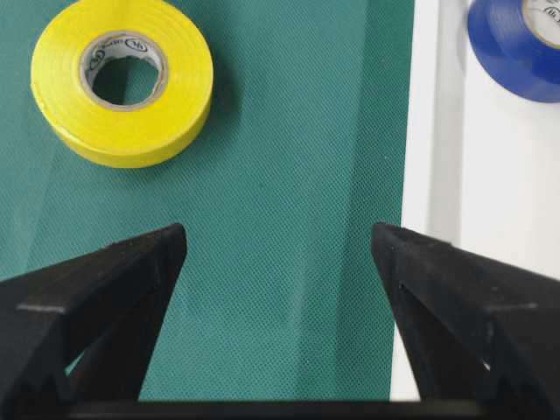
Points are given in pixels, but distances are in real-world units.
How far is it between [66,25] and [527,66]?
0.21 m

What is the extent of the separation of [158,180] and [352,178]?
0.282 ft

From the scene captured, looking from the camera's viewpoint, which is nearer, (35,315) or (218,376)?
(35,315)

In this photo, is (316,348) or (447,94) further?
(447,94)

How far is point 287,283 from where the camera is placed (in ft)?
0.80

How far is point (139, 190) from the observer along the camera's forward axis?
9.60 inches

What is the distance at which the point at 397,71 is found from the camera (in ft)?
0.90

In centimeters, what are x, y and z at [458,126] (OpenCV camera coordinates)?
(8.6, -4.3, 26.9)

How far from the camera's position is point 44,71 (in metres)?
0.23

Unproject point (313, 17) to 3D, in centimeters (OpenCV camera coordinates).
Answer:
(1.8, -9.7, 27.4)

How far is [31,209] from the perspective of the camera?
23.6 cm

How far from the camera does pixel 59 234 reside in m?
0.23

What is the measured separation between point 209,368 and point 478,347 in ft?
0.52

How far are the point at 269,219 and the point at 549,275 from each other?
129 millimetres

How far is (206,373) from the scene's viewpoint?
230 millimetres

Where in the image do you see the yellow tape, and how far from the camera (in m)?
[122,79], 0.254 m

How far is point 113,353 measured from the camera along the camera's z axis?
123 millimetres
